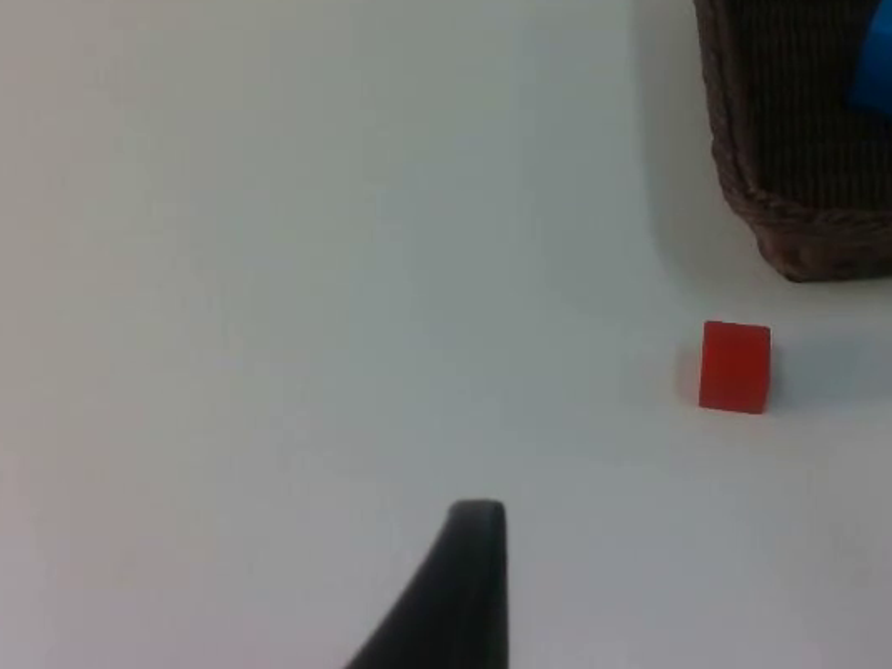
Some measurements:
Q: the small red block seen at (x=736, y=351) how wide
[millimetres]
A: 28 millimetres.
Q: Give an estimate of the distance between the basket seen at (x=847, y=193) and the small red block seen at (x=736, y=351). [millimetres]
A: 134 millimetres.
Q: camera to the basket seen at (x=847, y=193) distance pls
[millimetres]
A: 528 millimetres.
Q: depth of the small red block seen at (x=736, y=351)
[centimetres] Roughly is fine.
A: 45 centimetres.
